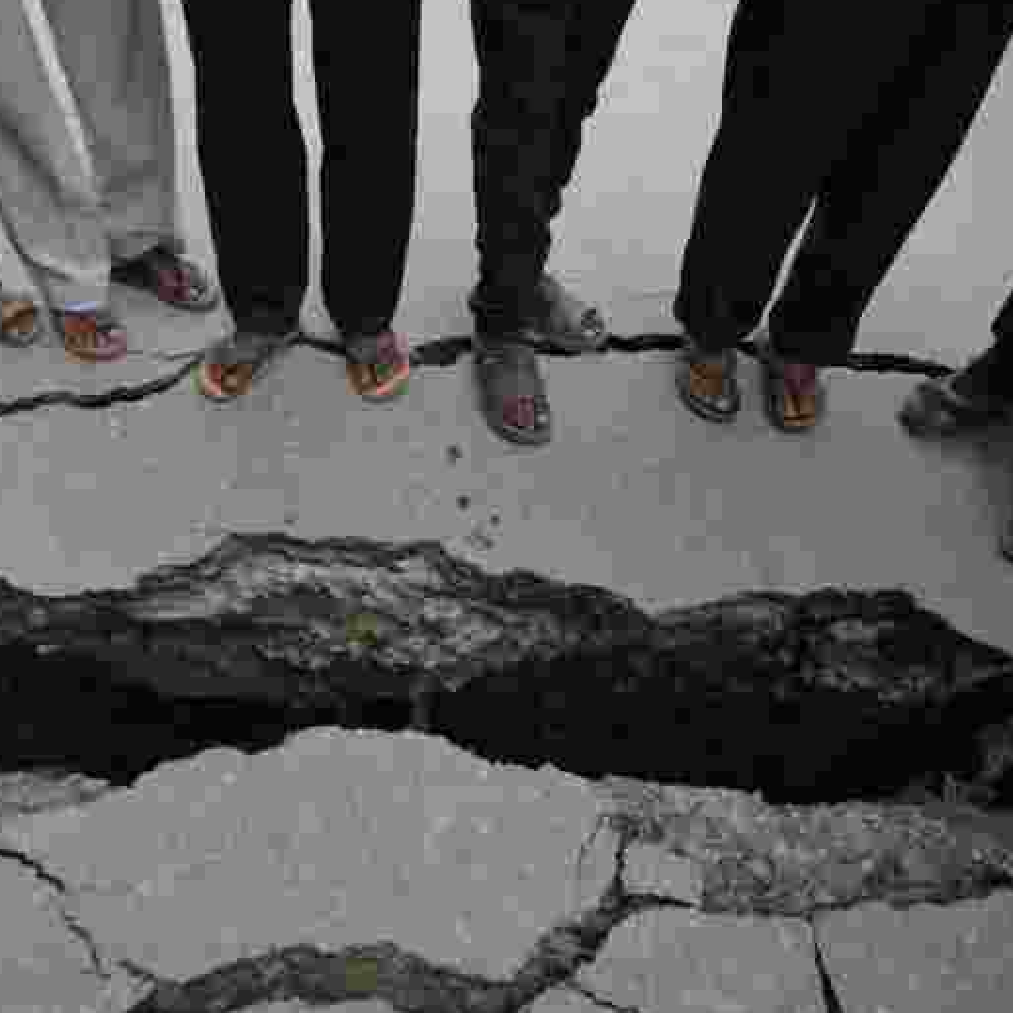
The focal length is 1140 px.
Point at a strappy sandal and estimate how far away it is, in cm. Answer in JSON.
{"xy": [562, 319], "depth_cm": 192.7}
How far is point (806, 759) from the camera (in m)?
1.642
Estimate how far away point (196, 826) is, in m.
1.370
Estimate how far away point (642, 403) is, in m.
1.836
